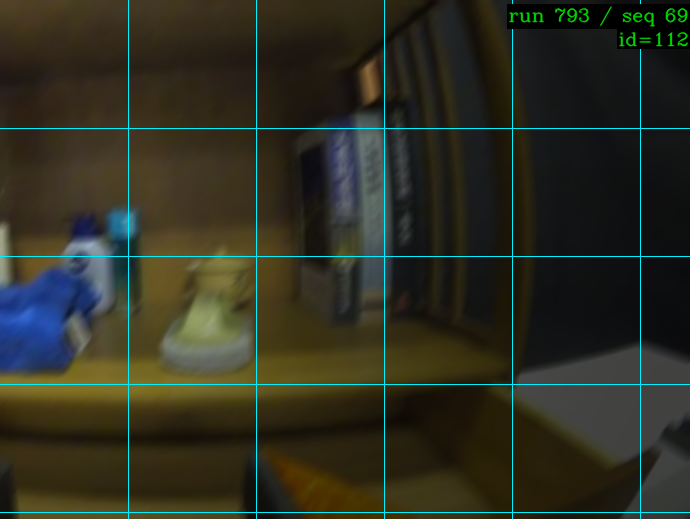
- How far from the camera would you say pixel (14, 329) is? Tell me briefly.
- Roughly 30.7 centimeters from the viewpoint.
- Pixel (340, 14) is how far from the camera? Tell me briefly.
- Roughly 48.6 centimeters.
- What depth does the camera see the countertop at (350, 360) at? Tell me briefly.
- Looks like 41.0 centimeters.
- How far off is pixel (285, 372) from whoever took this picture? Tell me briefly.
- Looks like 37.5 centimeters.
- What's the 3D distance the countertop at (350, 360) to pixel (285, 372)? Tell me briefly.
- About 6.3 centimeters apart.
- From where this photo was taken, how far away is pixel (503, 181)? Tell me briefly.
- Depth: 39.7 centimeters.
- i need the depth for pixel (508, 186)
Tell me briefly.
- 39.2 centimeters or so.
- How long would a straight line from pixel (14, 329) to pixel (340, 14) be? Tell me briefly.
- Roughly 48.9 centimeters.
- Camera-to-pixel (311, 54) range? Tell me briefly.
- It's roughly 62.3 centimeters from the lens.
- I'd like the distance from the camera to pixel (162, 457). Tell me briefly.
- Pixel (162, 457) sits about 40.1 centimeters away.
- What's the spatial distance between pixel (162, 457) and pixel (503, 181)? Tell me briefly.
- 41.0 centimeters
